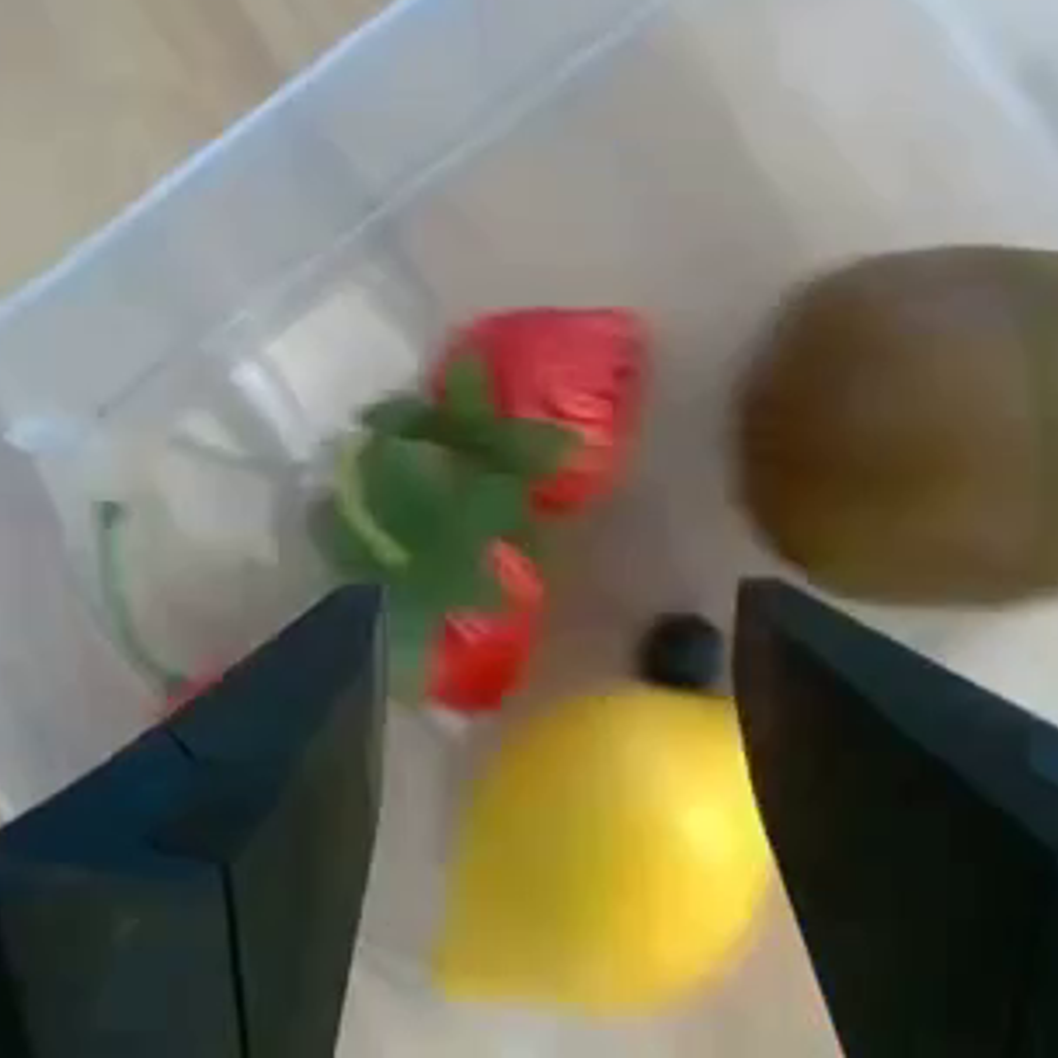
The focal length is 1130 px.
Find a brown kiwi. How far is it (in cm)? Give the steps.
Position in the image: (972, 429)
Edges: (977, 248), (977, 607)
Apparent size = 607 - 248 = 359 px
Physical size ≈ 4.9 cm
Depth = focal length × physical size / apparent size = 1130 × 4.9 / 359 = 15.4 cm
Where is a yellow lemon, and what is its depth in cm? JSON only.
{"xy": [617, 843], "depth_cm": 15.3}
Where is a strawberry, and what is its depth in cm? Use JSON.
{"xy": [530, 401], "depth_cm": 15.0}
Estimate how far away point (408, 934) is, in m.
0.20
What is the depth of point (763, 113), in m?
0.19
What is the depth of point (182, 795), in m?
0.06
